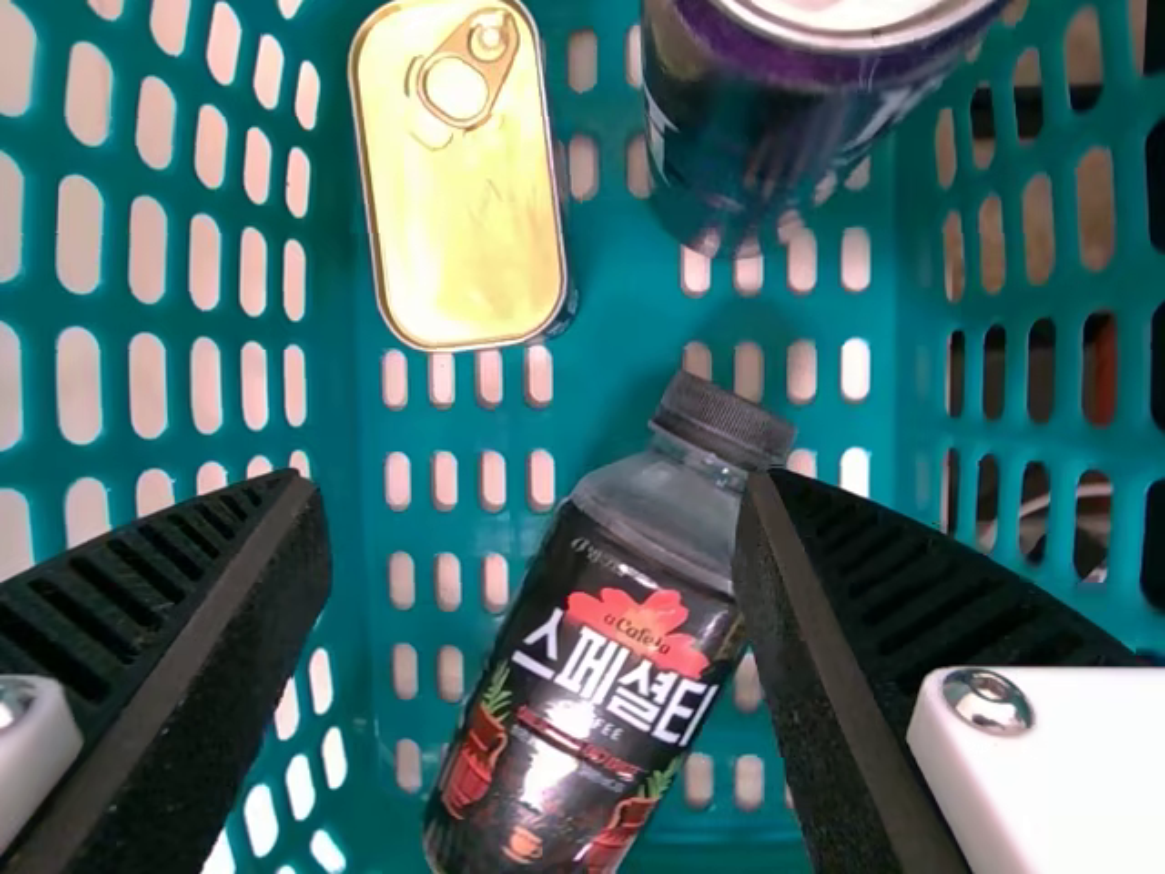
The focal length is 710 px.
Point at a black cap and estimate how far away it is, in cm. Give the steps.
Position in the image: (710, 417)
Edges: (665, 396), (787, 454)
Size in the image = √((787 - 665)² + (454 - 396)²) = 135 px
Real size ≈ 3.8 cm
Depth = focal length × real size / size in the image = 710 × 3.8 / 135 = 20.0 cm
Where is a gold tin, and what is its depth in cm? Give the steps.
Position in the image: (455, 141)
Edges: (364, 183), (552, 160)
Size in the image = √((552 - 364)² + (183 - 160)²) = 189 px
Real size ≈ 5.5 cm
Depth = focal length × real size / size in the image = 710 × 5.5 / 189 = 20.7 cm
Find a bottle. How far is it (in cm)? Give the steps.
Position in the image: (621, 638)
Edges: (518, 601), (715, 694)
Size in the image = √((715 - 518)² + (694 - 601)²) = 218 px
Real size ≈ 5.9 cm
Depth = focal length × real size / size in the image = 710 × 5.9 / 218 = 19.2 cm
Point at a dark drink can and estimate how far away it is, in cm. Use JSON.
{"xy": [774, 95], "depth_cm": 10.6}
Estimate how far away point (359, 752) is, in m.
0.26
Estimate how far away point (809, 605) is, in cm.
8.7
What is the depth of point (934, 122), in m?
0.21
